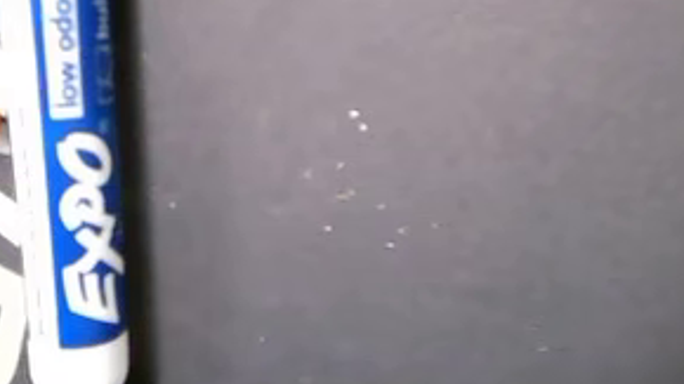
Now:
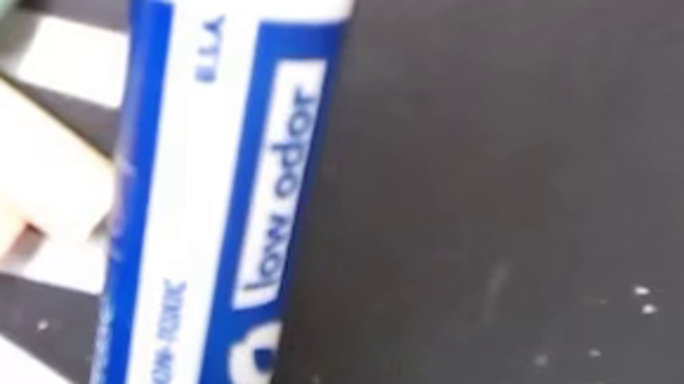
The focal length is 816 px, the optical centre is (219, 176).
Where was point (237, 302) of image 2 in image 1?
[53, 115]
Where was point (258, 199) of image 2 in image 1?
[50, 51]
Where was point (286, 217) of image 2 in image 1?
[73, 64]
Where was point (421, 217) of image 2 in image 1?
[206, 83]
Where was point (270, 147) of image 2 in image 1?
[48, 20]
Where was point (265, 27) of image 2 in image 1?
out of view
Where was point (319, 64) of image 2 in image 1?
out of view
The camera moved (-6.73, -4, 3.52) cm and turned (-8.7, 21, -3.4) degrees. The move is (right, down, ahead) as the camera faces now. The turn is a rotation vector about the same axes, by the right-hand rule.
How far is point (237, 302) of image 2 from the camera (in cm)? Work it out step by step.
Match in image 1: (53, 115)
Lens distortion: small
With the camera's turn undone = (53, 115) rotated by (8.7, -21, 3.4) degrees = (-302, -56)
Disparity in x = -302 − 237 = -539 px
Pixels from centre = -302 − 219 = -521 px
Depth = (focal length × move right − pixels from centre × move ahead) / disparity = (816 × (-6.73) − (-521) × 3.52) / (-539) = (-5491.68 − (-1833.92)) / (-539) = -3657.76 / (-539) = 6.8 cm
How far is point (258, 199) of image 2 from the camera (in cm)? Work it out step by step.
Match in image 1: (50, 51)
Lens distortion: small
With the camera's turn undone = (50, 51) rotated by (8.7, -21, 3.4) degrees = (-307, -136)
Disparity in x = -307 − 258 = -565 px
Pixels from centre = -307 − 219 = -526 px
Depth = (focal length × move right − pixels from centre × move ahead) / disparity = (816 × (-6.73) − (-526) × 3.52) / (-565) = (-5491.68 − (-1851.52)) / (-565) = -3640.16 / (-565) = 6.4 cm
